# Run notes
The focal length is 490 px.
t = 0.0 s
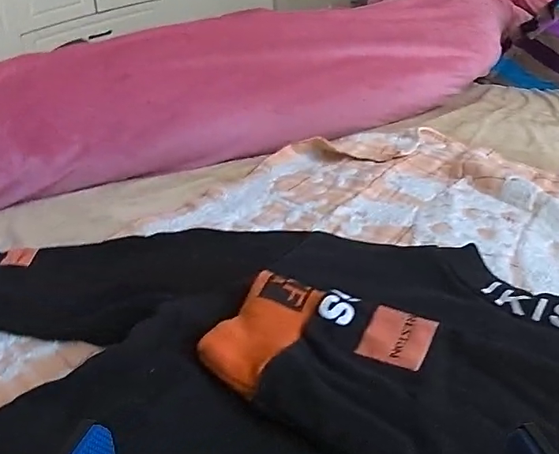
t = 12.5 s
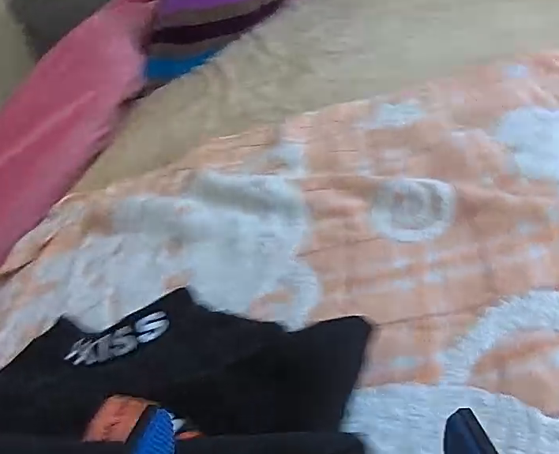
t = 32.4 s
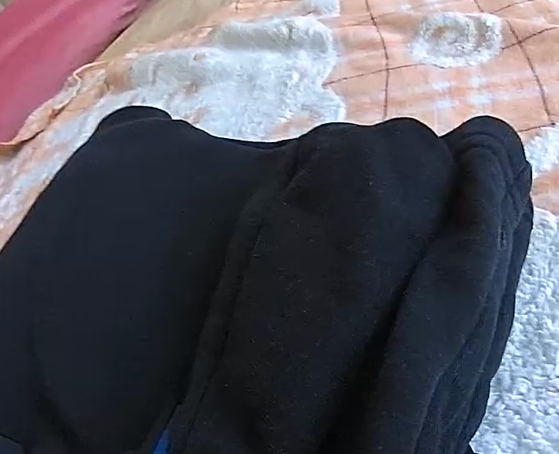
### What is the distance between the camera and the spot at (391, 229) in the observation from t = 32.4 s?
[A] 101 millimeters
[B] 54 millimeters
[A]

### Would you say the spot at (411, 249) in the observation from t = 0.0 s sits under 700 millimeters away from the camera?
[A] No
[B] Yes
[B]

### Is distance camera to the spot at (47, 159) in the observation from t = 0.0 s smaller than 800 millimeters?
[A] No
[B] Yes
[B]

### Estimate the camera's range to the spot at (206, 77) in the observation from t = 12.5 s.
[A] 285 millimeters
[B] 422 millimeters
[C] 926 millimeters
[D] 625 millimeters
[C]

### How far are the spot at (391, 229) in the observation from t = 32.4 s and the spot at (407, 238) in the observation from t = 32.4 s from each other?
4 millimeters

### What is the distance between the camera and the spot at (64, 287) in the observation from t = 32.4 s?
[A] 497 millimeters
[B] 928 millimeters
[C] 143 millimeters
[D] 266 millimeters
[C]

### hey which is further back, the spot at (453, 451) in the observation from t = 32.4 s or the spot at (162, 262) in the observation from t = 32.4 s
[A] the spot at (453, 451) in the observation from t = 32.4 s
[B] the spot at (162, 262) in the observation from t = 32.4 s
[B]

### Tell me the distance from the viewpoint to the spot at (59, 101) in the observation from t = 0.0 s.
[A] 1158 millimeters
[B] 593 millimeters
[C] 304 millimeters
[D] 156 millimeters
[B]

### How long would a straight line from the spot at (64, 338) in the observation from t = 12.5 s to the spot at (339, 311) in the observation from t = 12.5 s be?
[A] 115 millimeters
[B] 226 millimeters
[B]

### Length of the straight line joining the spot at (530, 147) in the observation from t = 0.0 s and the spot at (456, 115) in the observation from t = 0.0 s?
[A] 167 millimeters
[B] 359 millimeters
[A]

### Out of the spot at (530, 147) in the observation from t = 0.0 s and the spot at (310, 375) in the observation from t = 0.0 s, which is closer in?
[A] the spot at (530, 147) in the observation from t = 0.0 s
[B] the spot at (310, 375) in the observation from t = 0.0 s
[B]

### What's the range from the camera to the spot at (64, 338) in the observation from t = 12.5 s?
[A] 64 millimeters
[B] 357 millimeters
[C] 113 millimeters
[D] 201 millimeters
[B]

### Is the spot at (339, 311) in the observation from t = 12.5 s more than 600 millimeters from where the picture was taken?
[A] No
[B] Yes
[A]

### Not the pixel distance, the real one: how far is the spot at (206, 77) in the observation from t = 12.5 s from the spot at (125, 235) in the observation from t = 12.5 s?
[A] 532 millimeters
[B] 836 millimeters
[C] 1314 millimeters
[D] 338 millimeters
[A]

